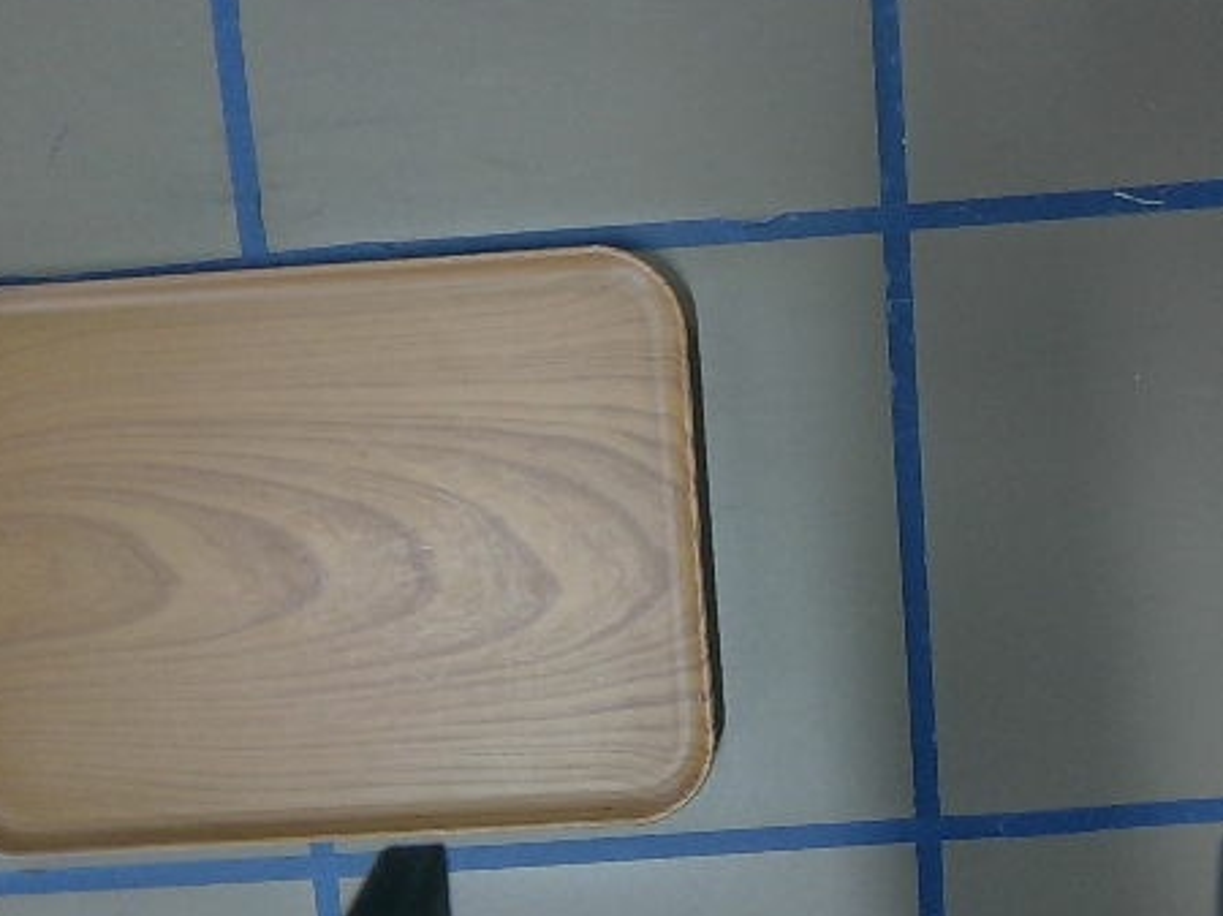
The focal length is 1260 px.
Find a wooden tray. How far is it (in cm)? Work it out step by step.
Position in the image: (319, 550)
Edge pixels: (277, 269), (313, 836)
Size in pixels = sqrt((313 - 277)^2 + (836 - 269)^2) = 568 px
Physical size ≈ 22.6 cm
Distance from the camera = focal length * physical size / size in pixels = 1260 * 22.6 / 568 = 50.1 cm
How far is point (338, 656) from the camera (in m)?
0.498
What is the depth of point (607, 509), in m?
0.488
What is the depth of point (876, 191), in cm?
47.4
